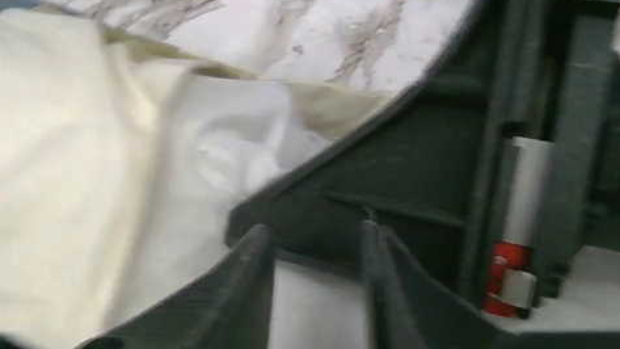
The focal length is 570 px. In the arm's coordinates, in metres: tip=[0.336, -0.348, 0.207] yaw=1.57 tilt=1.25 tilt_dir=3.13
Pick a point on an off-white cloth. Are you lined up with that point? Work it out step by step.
Off-white cloth: at (15, 215)
Where the gripper would land if lowered vertically: (323, 261)
Error right in the image ~ -0.123 m
Error up in the image ~ 0.027 m
Image right, in the arm's axes = (cos(yaw), sin(yaw)) = (cos(1.57), sin(1.57)) = (0.001, 1.000)
Image up, in the arm's axes = (-sin(yaw), cos(yaw)) = (-1.000, 0.001)
Move = error right * image right + error up * image up = -0.123 * (0.001, 1.000) + 0.027 * (-1.000, 0.001) = (-0.027, -0.123) m
Goal = tip + move = (0.336, -0.348) + (-0.027, -0.123) = (0.309, -0.471) m
Distance to move = sqrt((-0.027)**2 + (-0.123)**2) = 0.126 m
Lined up (within 0.02 m)? 0.126 >= 0.02, so no
